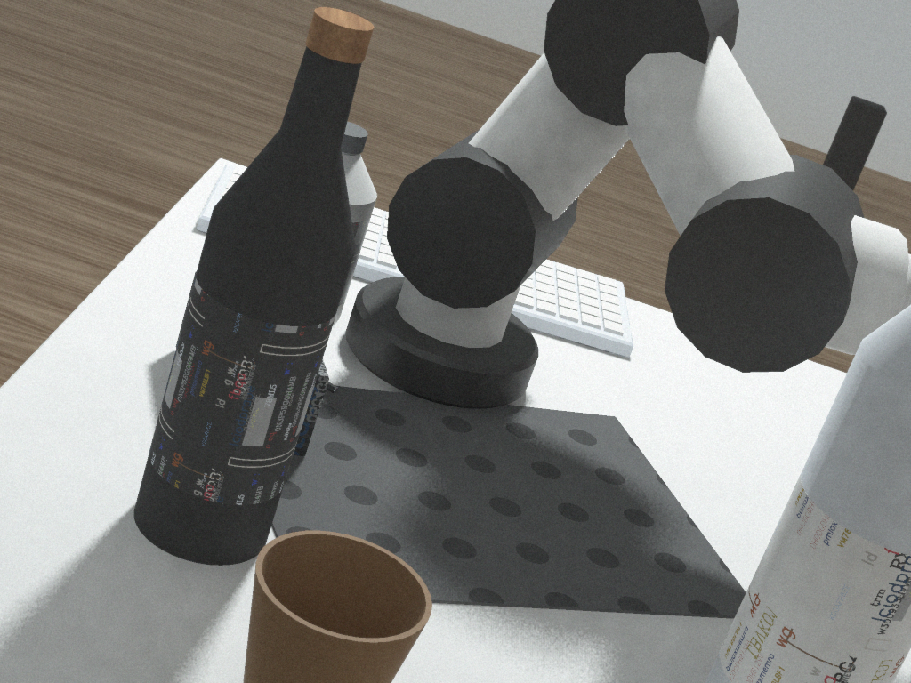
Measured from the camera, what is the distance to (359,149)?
1.156 meters

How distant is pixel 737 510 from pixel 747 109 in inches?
11.57

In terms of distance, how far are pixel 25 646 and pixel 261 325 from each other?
7.60 inches

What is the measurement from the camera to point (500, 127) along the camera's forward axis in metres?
1.093

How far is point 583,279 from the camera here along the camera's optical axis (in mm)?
1391

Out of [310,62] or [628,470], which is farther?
[628,470]

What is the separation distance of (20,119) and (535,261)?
107.03 inches

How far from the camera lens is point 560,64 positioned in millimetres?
1036

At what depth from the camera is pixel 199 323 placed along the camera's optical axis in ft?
2.752

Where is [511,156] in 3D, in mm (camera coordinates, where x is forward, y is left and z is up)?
(1086, -38, 123)

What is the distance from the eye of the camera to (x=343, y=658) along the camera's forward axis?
2.409 ft

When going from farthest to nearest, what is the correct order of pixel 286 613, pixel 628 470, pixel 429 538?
pixel 628 470 → pixel 429 538 → pixel 286 613

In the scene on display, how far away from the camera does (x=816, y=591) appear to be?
2.689ft

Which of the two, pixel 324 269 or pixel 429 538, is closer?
pixel 324 269

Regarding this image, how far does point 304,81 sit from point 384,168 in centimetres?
323.5

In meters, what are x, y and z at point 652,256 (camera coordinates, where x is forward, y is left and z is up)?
(4.041, -0.487, 0.210)

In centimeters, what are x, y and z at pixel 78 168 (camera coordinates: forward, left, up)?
(343.9, 79.2, 36.4)

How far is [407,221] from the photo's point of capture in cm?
110.4

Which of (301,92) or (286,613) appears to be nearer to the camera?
(286,613)

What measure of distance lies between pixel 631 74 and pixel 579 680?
37.8 centimetres

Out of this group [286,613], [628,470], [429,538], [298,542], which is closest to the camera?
[286,613]

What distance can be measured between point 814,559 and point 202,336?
0.330 meters

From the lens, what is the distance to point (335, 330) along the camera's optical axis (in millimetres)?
1196
